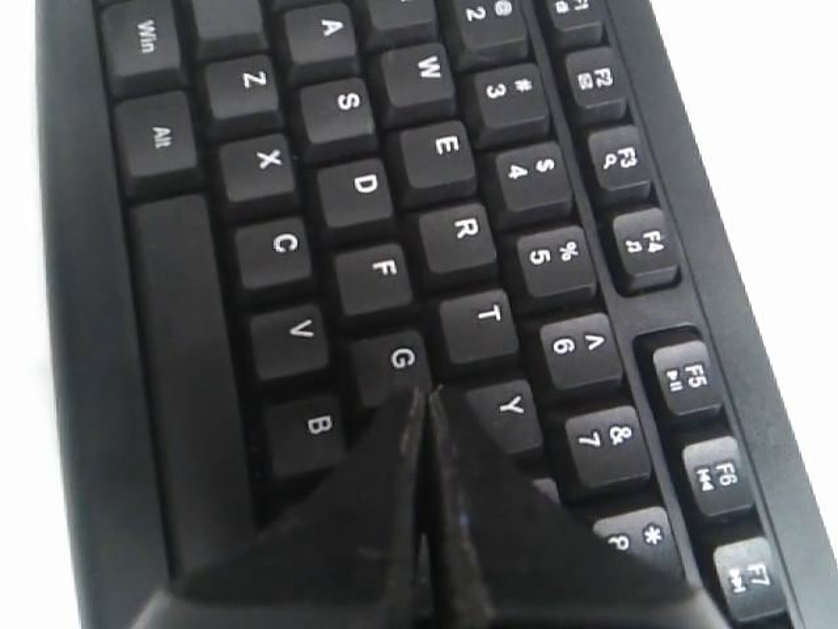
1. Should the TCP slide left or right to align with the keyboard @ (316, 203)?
Left, as far as I can tell.
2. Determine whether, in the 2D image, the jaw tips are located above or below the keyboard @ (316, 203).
The jaw tips appear below the keyboard @ (316, 203) in the 2D image.
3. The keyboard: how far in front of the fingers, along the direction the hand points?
About 3.2 cm, forward only.
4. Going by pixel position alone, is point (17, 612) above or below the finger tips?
In the photo, point (17, 612) is below the finger tips.
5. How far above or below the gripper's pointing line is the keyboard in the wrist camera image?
That's 4.3 cm up, gripper frame.
